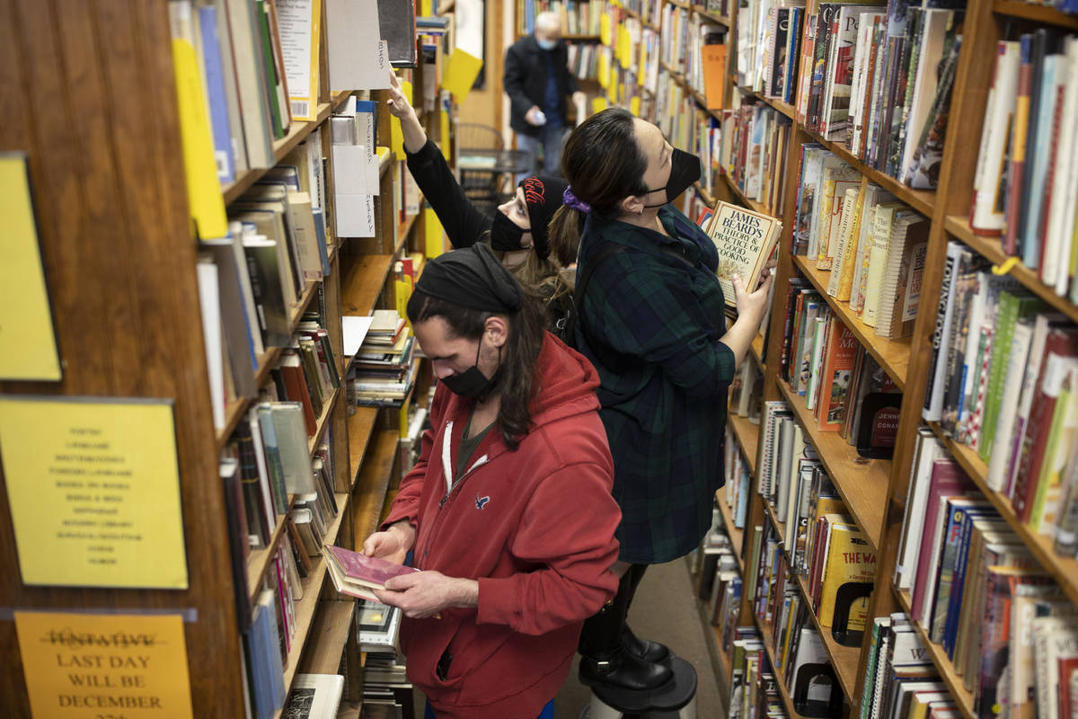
(1) Which is at less depth: the red book cover @ (1017, 152) or the yellow book cover @ (852, 247)?
A: the yellow book cover
B: the red book cover
Solution: B: the red book cover
(2) The pink hardcover book @ (936, 495) is how far from the camera?
A: 1.98 metres
B: 0.96 metres
C: 4.09 metres
Solution: A: 1.98 metres
(3) Distance of pixel (61, 529) from camera < 1 metre?
A: No
B: Yes
Solution: A: No
